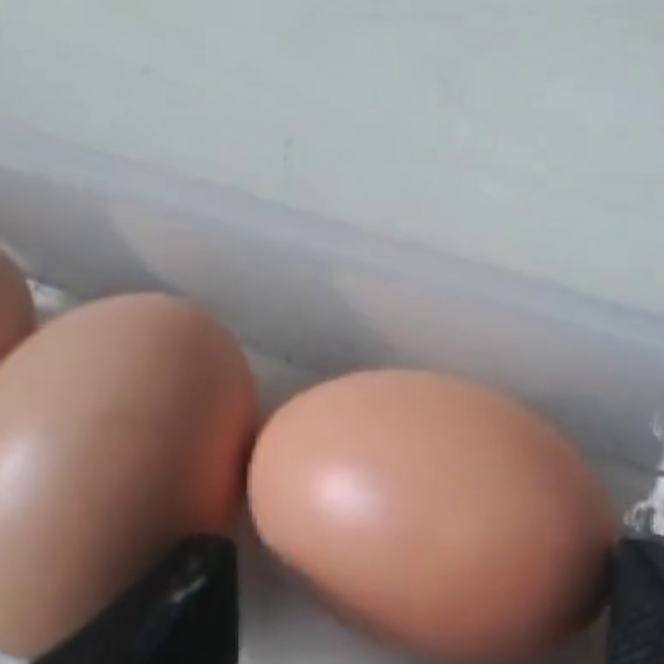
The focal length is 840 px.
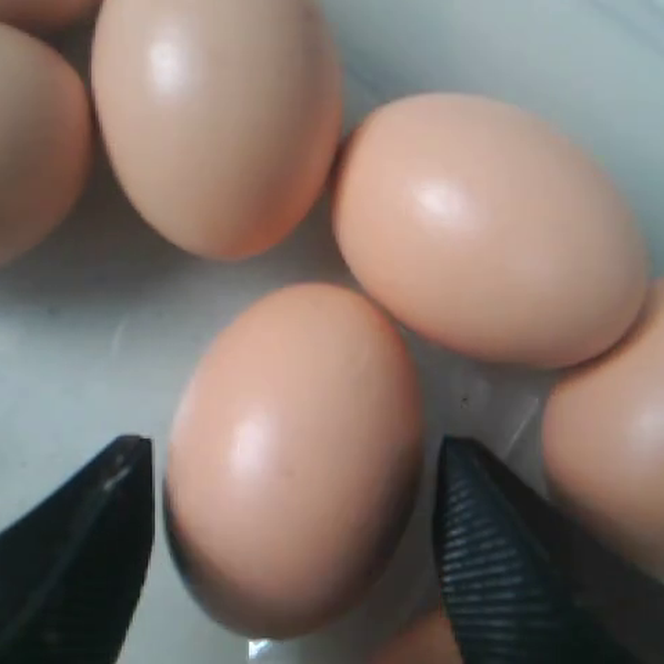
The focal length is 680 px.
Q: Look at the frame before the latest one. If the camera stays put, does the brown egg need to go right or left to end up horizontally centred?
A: Right.
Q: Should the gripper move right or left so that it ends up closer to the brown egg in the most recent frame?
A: Right.
